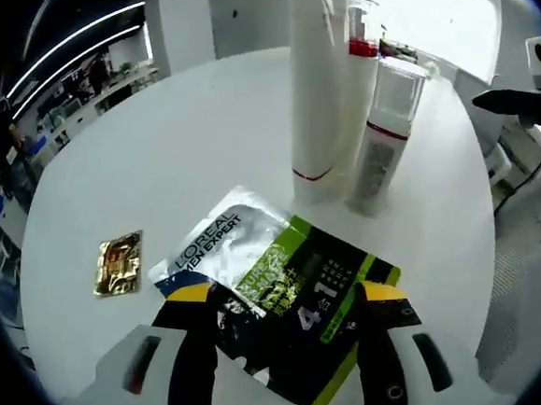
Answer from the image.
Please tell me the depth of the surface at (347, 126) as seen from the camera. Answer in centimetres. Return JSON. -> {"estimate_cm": 11.7}
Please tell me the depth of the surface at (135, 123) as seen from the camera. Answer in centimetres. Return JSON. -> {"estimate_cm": 36.4}
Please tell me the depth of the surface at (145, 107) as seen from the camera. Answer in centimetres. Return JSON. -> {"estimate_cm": 43.5}
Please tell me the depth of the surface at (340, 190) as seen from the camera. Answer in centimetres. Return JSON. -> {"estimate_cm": 16.2}
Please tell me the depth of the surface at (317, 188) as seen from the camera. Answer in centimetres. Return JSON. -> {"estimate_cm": 15.1}
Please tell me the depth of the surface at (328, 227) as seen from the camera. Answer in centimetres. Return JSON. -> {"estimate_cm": 15.3}
